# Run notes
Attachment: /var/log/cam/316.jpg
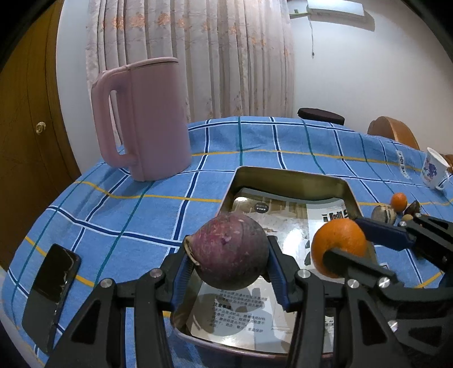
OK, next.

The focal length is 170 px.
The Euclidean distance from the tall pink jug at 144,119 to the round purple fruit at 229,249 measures 10.0 inches.
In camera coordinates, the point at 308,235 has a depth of 7.2 inches.
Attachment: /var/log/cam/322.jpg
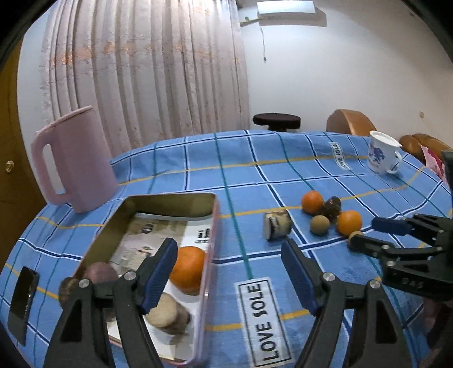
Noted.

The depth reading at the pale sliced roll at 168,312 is 4.4 inches.
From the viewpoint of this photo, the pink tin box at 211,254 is 6.1 inches away.
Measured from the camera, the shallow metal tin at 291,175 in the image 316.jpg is 8.3 inches away.
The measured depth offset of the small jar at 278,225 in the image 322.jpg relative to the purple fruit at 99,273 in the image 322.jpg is 3.0 inches.
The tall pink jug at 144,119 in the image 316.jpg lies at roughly 9.4 inches from the camera.
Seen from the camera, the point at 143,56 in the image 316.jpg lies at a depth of 23.7 inches.
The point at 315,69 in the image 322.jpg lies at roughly 69.1 inches from the camera.
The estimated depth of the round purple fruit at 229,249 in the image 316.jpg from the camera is 3.3 inches.
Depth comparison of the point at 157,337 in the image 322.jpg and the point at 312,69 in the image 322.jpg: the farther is the point at 312,69 in the image 322.jpg.
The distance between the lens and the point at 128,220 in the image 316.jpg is 8.4 inches.
